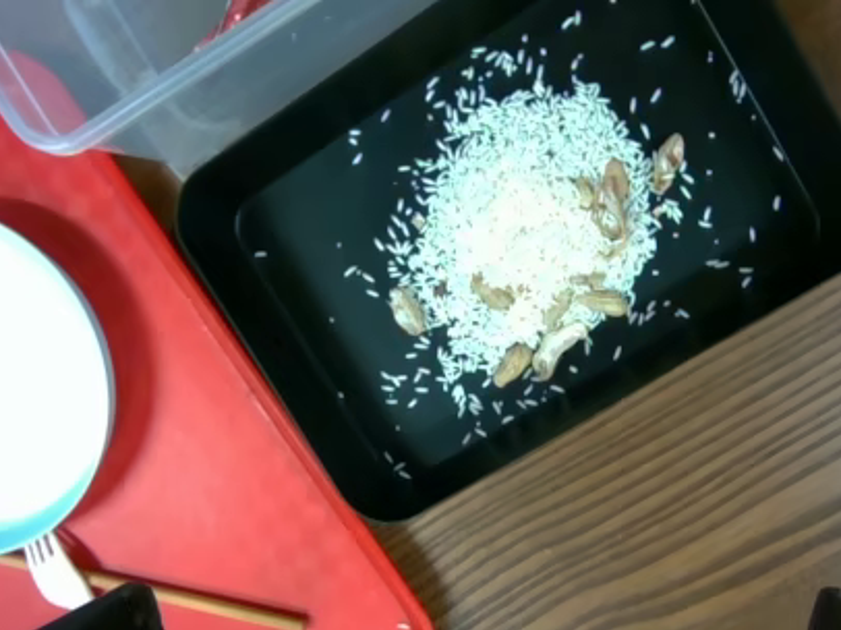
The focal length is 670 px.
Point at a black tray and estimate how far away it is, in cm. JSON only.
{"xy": [278, 199], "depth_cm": 33.9}
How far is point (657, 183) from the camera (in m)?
0.320
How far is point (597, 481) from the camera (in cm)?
34.6
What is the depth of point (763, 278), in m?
0.323
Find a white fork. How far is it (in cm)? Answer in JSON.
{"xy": [63, 587], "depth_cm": 36.7}
